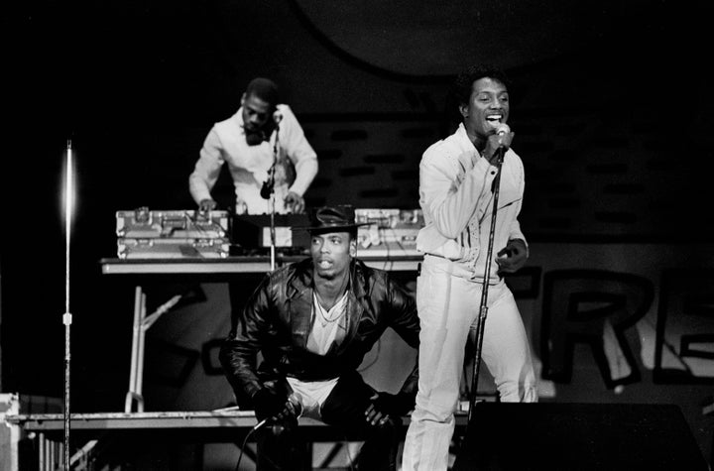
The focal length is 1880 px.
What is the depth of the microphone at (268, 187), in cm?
1100.0
